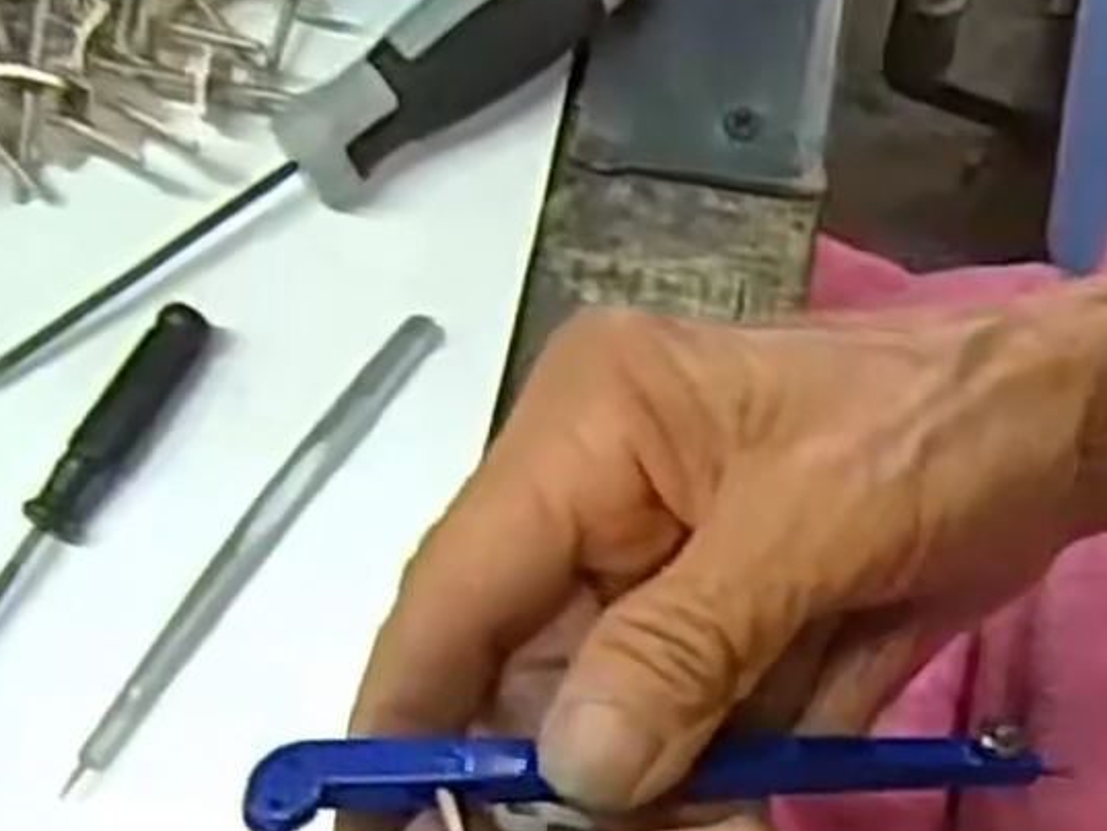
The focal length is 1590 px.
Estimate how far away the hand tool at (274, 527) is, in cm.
29.1
